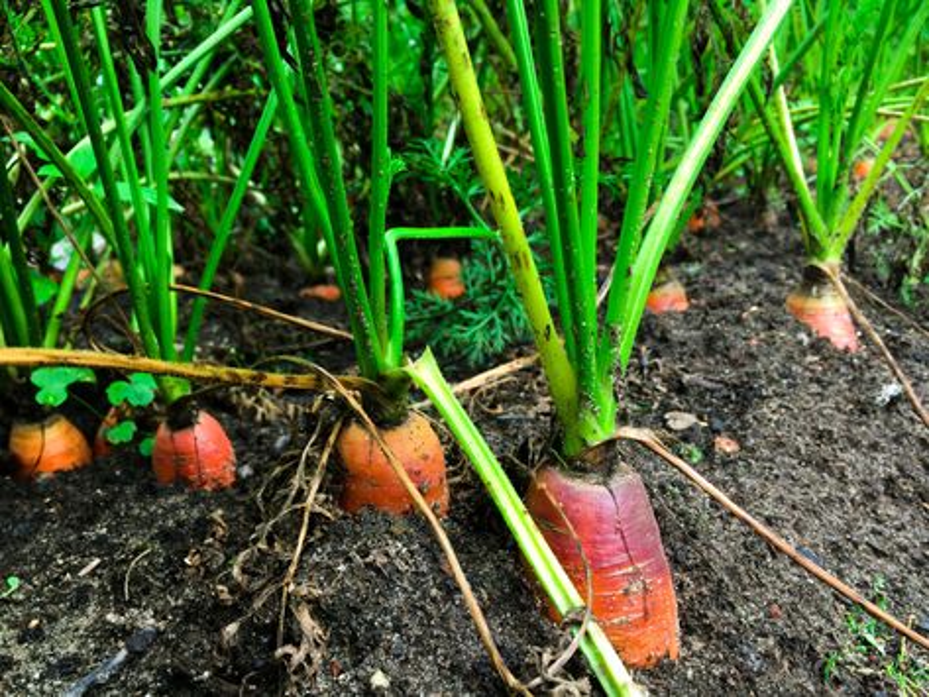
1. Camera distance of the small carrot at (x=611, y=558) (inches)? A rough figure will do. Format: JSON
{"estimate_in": 16}
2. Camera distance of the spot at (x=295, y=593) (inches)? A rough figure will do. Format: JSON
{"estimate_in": 16}
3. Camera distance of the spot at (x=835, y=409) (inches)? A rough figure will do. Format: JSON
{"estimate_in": 21}
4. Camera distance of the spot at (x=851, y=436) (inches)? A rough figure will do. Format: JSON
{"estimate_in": 21}
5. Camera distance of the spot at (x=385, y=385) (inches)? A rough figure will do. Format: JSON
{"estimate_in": 17}
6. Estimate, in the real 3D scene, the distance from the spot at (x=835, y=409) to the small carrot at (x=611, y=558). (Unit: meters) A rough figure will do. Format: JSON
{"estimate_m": 0.16}
